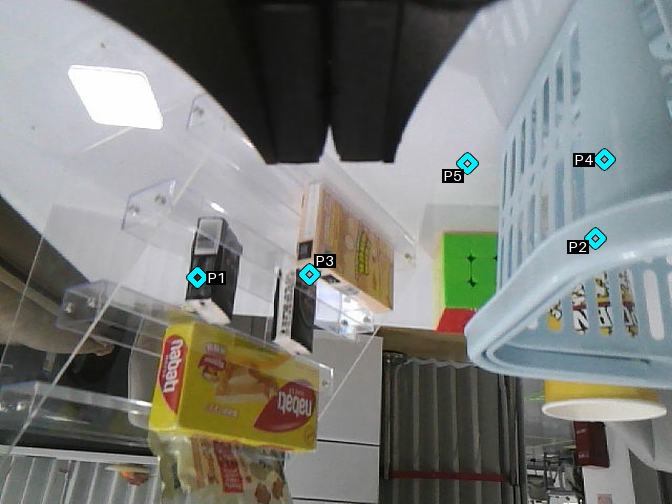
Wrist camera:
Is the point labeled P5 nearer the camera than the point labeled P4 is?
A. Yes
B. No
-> B. No
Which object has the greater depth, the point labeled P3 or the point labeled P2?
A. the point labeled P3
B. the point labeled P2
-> A. the point labeled P3
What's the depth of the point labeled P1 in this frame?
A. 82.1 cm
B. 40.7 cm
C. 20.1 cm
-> B. 40.7 cm
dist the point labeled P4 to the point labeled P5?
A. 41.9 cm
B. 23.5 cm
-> B. 23.5 cm
